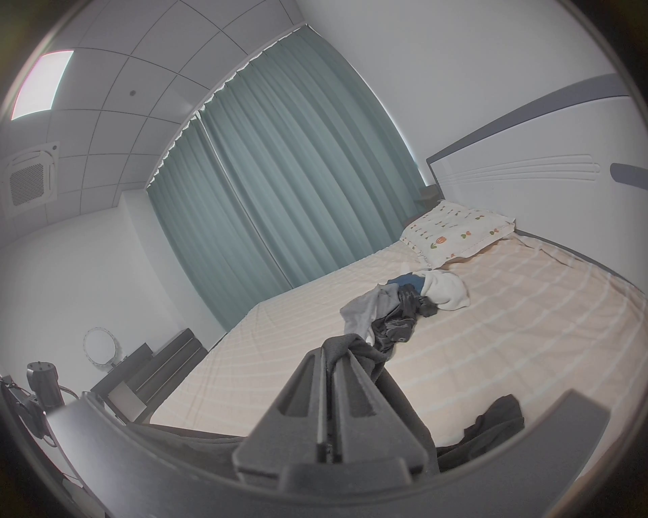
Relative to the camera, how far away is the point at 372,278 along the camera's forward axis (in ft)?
3.155

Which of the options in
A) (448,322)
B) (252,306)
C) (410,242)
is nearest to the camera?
(448,322)

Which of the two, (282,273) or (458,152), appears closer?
(458,152)

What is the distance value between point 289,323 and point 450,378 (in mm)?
855

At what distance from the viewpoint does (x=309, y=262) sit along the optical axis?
6.142 feet

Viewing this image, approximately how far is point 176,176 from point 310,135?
77.73 inches

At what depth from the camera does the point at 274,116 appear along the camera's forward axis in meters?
1.420

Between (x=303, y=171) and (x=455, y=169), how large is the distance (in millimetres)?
1272

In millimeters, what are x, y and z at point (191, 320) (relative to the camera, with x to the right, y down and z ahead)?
(-1991, 922, 2189)

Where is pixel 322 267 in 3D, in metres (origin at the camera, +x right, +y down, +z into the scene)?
(-0.011, 0.092, 1.861)

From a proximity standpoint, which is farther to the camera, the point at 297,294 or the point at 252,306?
the point at 252,306

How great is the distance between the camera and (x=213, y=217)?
192.9 cm

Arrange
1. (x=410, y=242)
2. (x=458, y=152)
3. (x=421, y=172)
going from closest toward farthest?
(x=458, y=152) < (x=410, y=242) < (x=421, y=172)

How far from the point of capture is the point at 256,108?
141.1cm

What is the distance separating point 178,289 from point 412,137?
3393 millimetres

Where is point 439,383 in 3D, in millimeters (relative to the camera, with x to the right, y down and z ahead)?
(256, 272, 289)

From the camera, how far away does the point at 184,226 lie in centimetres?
208.0

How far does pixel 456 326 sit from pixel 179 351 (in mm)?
2957

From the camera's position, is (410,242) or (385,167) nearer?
(410,242)

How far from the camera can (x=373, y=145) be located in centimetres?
138.2

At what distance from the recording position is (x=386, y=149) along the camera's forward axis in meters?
1.374

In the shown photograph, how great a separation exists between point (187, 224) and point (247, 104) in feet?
5.678

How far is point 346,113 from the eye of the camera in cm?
131.6
